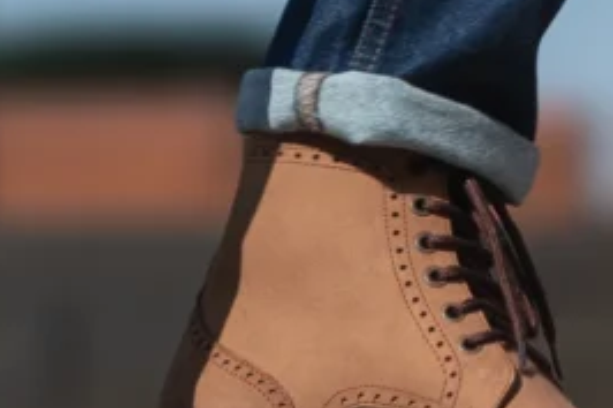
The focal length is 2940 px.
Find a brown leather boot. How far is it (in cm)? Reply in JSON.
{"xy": [415, 383], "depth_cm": 130.3}
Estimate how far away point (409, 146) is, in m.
1.29
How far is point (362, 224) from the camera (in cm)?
131.4
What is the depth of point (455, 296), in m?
1.30
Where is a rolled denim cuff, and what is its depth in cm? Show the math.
Position in the image: (390, 121)
Edges: (243, 84), (538, 157)
Apparent size = √((538 - 243)² + (157 - 84)²) = 304 px
Real size ≈ 13.4 cm
Distance = focal length × real size / apparent size = 2940 × 13.4 / 304 = 129.6 cm
